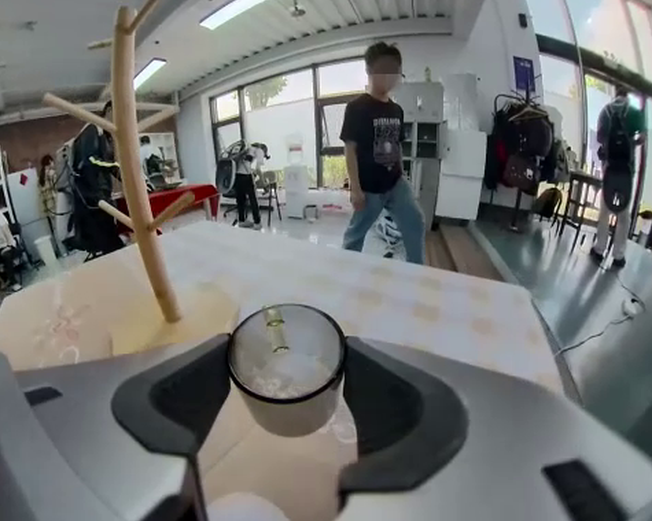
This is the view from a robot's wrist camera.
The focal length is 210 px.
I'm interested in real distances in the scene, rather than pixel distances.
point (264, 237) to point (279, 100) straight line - 3.9 m
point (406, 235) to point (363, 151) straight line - 0.6 m
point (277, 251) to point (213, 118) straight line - 5.1 m
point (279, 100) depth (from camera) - 3.1 m
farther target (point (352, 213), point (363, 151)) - point (352, 213)
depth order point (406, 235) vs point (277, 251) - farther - point (406, 235)
